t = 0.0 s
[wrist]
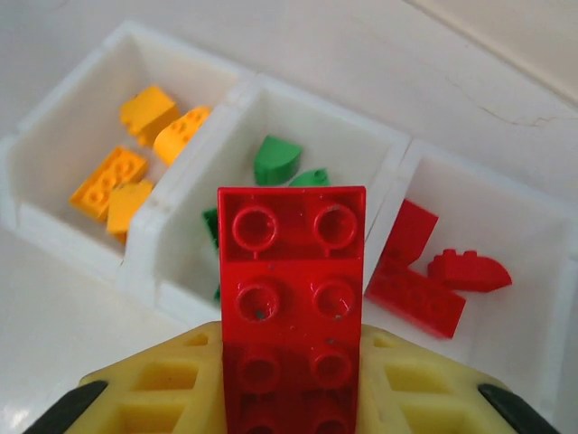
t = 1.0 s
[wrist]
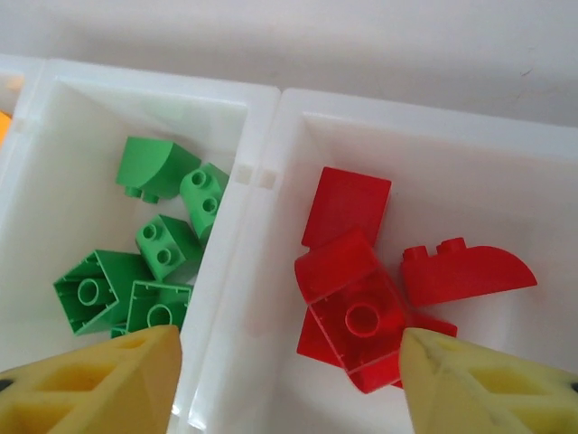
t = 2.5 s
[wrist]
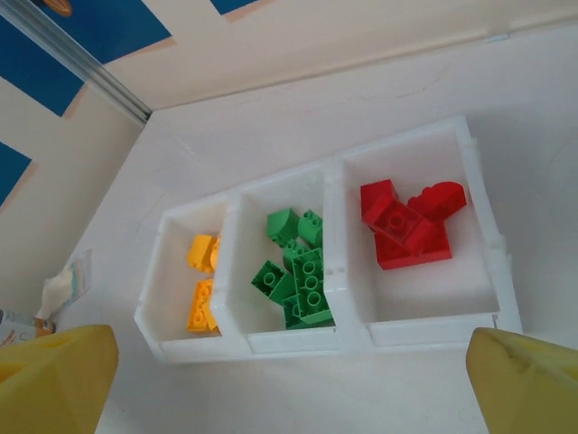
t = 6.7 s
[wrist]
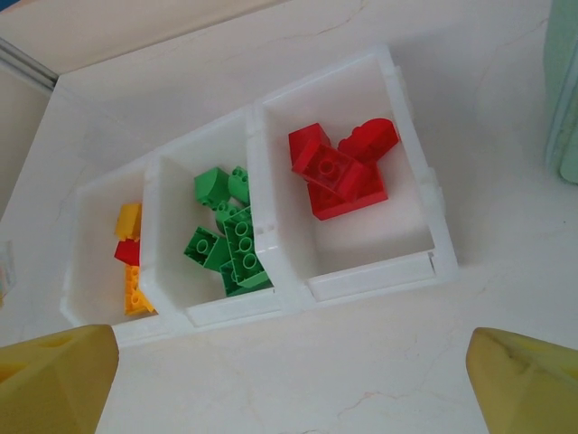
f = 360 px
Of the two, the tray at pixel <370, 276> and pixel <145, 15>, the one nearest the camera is the tray at pixel <370, 276>.
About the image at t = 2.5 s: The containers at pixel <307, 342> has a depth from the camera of 12 inches.
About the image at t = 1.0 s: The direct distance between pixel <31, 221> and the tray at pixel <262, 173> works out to 5 inches.
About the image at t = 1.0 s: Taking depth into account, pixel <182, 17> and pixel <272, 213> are 8 inches apart.
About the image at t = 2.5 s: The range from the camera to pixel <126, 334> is 20 inches.
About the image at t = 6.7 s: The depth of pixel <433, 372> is 10 inches.
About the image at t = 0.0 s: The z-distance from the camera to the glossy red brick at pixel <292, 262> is 3 inches.
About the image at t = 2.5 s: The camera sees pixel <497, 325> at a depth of 10 inches.
